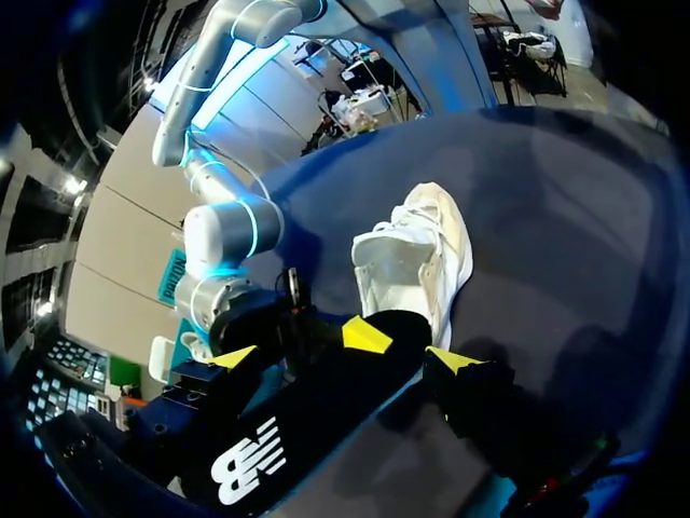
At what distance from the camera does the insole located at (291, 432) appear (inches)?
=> 3.6 in.
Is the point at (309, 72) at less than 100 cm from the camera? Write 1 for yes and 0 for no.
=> 0
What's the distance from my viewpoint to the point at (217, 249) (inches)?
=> 12.0 in.
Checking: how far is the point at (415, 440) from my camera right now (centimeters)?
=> 22.5 cm.
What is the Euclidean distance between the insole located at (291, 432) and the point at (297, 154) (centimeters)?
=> 276.9 cm.
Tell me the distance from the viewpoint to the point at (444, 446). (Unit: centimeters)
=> 19.9 cm.
